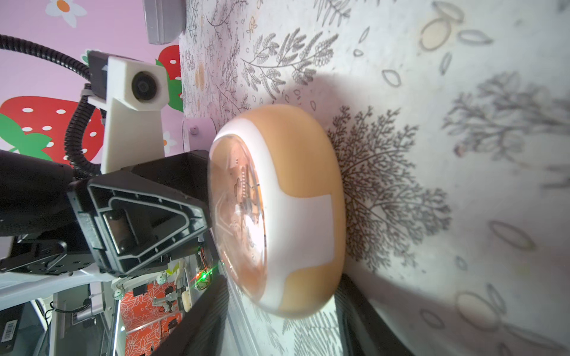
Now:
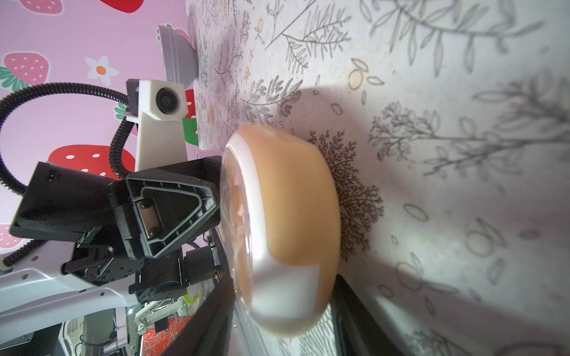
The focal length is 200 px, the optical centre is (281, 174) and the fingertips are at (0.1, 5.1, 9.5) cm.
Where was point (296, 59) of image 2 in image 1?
[331, 4]
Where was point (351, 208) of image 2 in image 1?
[394, 212]
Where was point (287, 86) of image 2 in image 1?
[312, 43]
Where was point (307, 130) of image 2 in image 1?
[337, 104]
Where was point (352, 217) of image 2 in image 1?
[393, 222]
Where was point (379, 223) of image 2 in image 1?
[438, 238]
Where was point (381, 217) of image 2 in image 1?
[442, 231]
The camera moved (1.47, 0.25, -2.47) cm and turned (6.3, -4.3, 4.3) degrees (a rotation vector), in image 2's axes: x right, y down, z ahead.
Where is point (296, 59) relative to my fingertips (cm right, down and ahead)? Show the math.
Match in image 1: (331, 4)
Lens distortion: small
Corrected for the turn = (331, 4) rotated by (-6.3, 4.3, -4.3) degrees = (331, 33)
Parallax in x = 331 - 296 = 35 px
Pixels from centre = 331 - 281 = 50 px
Depth = (focal length * move right - pixels from centre * move ahead) / parallax = (200 * 1.47 - 50 * (-2.47)) / 35 = (294 - (-123.5)) / 35 = 417.5 / 35 = 11.9 cm
Right of the camera ~ 0.9 cm
Down from the camera ~ -6.4 cm
Offset = (right, down, depth) - fingertips = (0.9, -6.4, 11.9) - (0.1, 5.1, 9.5) = (0.8, -11.5, 2.4) cm
Between the fingers? no
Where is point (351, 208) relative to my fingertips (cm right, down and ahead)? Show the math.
Match in image 1: (394, 212)
Lens distortion: small
Corrected for the turn = (394, 212) rotated by (-6.3, 4.3, -4.3) degrees = (422, 228)
Parallax in x = 422 - 351 = 71 px
Pixels from centre = 422 - 281 = 141 px
Depth = (focal length * move right - pixels from centre * move ahead) / parallax = (200 * 1.47 - 141 * (-2.47)) / 71 = (294 - (-348.27)) / 71 = 642.27 / 71 = 9.0 cm
Right of the camera = (x - centre x) * depth / focal length = (351 - 281) * 9.0 / 200 = 3.1 cm
Down from the camera = (y - centre y) * depth / focal length = (208 - 174) * 9.0 / 200 = 1.5 cm
Offset = (right, down, depth) - fingertips = (3.1, 1.5, 9.0) - (0.1, 5.1, 9.5) = (3.0, -3.6, -0.5) cm
Between the fingers? no
